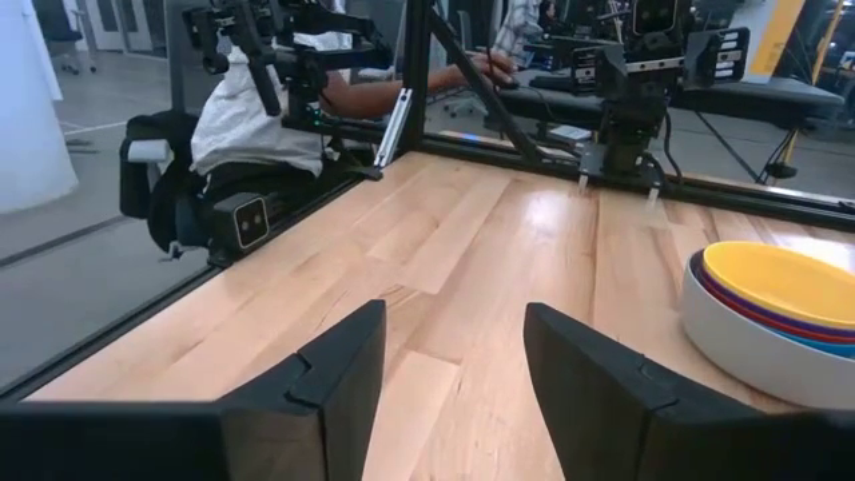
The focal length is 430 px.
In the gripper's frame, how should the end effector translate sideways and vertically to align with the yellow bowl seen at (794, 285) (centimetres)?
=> Move 30.0 centimetres right and 10.5 centimetres down.
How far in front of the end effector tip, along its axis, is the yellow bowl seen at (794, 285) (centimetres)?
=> About 23.1 centimetres, forward only.
